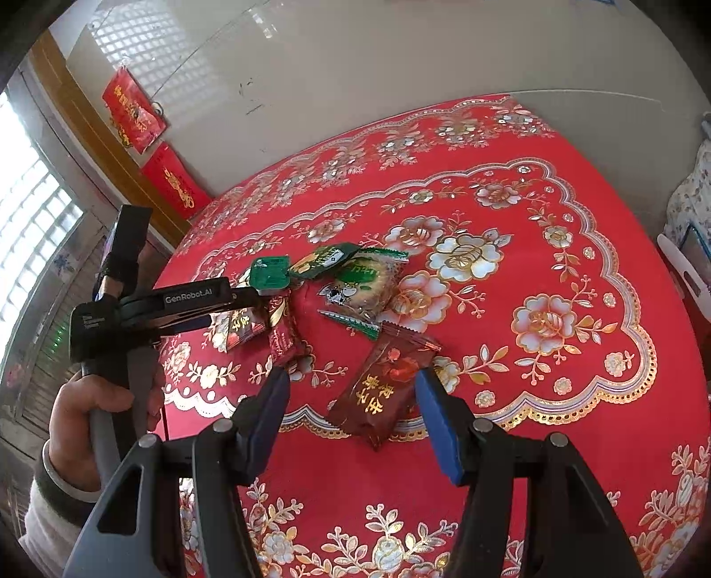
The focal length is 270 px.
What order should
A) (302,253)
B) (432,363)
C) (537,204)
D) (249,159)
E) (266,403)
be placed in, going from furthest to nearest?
(249,159)
(302,253)
(537,204)
(432,363)
(266,403)

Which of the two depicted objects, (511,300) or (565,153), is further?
(565,153)

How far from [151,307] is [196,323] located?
0.451 ft

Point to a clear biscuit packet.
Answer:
(364, 283)

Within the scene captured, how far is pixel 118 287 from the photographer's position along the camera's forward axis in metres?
0.131

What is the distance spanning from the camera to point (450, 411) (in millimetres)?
83

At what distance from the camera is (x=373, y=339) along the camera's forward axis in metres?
0.205

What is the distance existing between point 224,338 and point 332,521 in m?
0.229

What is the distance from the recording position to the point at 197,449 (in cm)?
6.0

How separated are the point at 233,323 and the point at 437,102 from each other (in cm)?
56.4

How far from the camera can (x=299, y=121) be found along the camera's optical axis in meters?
0.523

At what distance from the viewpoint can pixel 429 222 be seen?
252 mm

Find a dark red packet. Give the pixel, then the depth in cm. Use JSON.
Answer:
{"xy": [381, 391], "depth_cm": 15.7}

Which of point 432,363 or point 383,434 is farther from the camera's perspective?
point 432,363

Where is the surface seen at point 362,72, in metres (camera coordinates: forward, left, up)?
(0.416, -0.021, 0.466)

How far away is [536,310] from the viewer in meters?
0.158

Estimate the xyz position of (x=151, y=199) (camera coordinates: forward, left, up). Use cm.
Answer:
(67.1, 65.5, 32.7)

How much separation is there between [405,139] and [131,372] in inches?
18.51

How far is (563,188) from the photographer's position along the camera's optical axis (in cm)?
19.9
